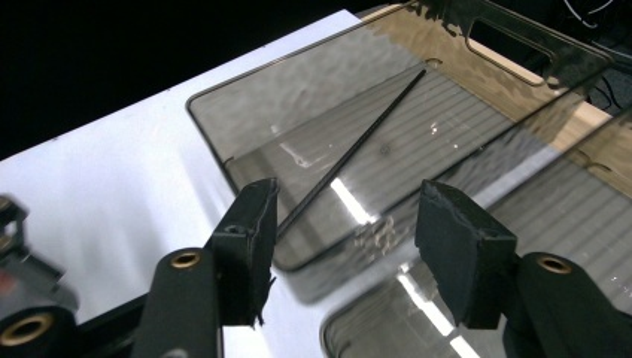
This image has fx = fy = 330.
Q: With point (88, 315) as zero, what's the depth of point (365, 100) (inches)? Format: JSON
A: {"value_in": 3.6}
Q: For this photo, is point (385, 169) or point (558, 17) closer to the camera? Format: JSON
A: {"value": "point (385, 169)"}
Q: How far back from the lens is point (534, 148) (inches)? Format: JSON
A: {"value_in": 10.0}
